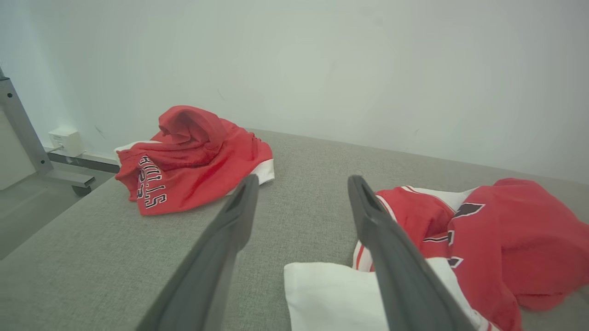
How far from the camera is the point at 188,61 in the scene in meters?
0.62

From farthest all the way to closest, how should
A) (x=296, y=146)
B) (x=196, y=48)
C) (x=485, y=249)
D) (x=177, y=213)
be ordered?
(x=196, y=48), (x=296, y=146), (x=177, y=213), (x=485, y=249)

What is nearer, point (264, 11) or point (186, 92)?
point (264, 11)

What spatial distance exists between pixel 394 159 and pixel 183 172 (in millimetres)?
363

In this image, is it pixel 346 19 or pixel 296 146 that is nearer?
pixel 296 146

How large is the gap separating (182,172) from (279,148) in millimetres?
195

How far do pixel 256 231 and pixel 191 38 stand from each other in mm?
594

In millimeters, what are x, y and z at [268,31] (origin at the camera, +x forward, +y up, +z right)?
(556, 365, -64)

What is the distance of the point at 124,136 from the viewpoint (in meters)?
0.77

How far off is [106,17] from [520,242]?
0.97 metres

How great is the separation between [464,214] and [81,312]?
0.38 meters

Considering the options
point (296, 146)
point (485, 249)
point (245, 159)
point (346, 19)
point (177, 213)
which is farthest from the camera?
point (346, 19)

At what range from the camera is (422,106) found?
0.59 meters

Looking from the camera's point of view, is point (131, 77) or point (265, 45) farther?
point (131, 77)

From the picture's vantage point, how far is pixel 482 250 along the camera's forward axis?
189 mm

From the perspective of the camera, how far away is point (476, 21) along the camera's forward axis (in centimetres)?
48.8

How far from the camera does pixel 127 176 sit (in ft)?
0.87

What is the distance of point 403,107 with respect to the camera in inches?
23.71

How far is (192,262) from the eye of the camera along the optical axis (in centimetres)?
6.6

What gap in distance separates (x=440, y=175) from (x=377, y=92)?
12.00 inches

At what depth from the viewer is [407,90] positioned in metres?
0.58

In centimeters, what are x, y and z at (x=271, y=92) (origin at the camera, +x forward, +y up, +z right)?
(62.8, 23.3, -6.5)

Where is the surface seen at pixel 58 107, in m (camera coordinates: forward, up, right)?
(0.743, 0.237, -0.834)
